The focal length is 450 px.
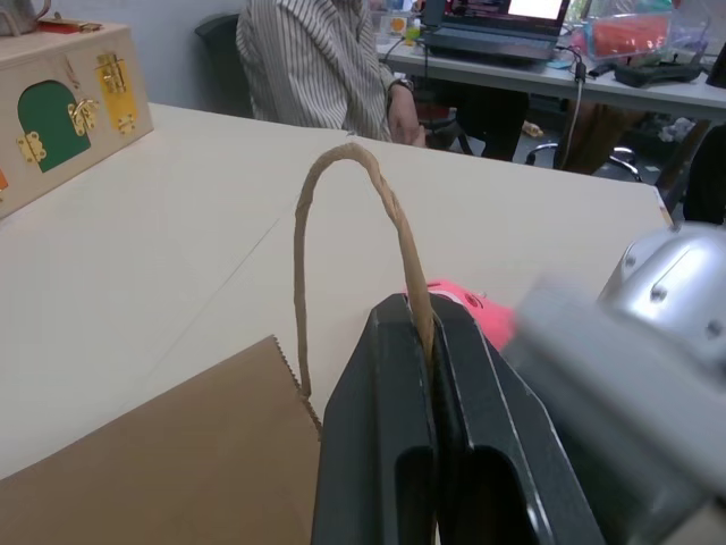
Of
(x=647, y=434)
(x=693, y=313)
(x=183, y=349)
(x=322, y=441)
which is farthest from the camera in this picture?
(x=183, y=349)

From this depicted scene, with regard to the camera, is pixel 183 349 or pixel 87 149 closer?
pixel 183 349

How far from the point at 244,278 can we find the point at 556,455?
38.9cm

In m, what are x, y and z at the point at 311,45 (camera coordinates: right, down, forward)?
(-0.098, -0.480, 0.932)

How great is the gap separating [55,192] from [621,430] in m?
0.649

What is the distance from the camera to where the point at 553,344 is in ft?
0.371

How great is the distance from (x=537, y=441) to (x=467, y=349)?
0.65 inches

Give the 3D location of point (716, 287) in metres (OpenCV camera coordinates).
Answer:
(0.113, 0.004, 0.139)

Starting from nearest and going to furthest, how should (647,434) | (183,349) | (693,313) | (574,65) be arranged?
(647,434) < (693,313) < (183,349) < (574,65)

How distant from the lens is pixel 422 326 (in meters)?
0.074

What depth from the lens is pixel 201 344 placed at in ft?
1.178

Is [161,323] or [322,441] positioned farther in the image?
[161,323]

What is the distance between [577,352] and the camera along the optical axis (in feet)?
0.358

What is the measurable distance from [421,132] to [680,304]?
1.045 m

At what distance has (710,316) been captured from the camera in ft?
0.440

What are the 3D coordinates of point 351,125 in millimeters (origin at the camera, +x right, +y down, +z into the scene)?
(-18, -358, 1068)

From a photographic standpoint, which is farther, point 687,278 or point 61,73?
point 61,73

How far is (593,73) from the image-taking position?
3.233 ft

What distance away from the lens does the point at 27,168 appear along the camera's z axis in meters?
0.528

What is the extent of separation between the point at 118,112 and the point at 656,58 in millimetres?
1080

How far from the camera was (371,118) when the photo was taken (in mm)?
1063

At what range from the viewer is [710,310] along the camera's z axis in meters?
0.135
